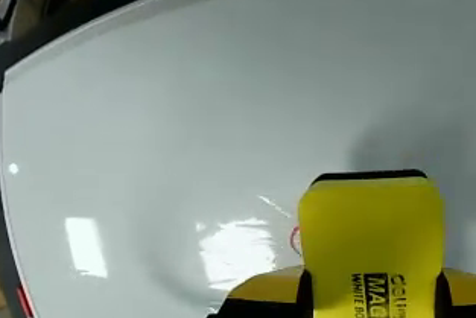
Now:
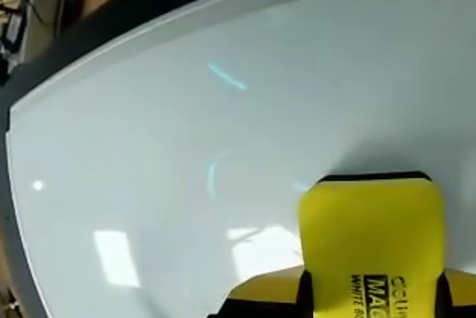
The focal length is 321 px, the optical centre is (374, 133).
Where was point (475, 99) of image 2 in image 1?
[391, 70]
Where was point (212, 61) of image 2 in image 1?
[187, 33]
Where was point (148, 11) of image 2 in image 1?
out of view
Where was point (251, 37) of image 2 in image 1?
[220, 15]
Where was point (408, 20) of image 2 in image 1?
[342, 6]
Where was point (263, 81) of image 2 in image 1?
[225, 50]
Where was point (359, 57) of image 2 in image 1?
[300, 33]
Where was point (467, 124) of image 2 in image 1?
[383, 89]
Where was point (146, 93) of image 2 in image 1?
[132, 58]
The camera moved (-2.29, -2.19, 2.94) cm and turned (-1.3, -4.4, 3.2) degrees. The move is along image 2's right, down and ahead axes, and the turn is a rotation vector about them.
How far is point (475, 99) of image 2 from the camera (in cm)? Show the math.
Same point in image 1: (391, 70)
Lens distortion: small
With the camera's turn undone = (391, 70) rotated by (1.3, 4.4, -3.2) degrees = (412, 60)
Parallax in x = 412 - 475 = -63 px
Pixels from centre = 412 - 374 = 38 px
Depth = (focal length * move right - pixels from centre * move ahead) / parallax = (321 * (-2.29) - 38 * 2.94) / (-63) = (-735.09 - 111.72) / (-63) = -846.81 / (-63) = 13.4 cm
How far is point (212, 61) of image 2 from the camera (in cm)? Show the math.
Same point in image 1: (187, 33)
Lens distortion: too large to triangulate
Depth by eye: about 13.7 cm
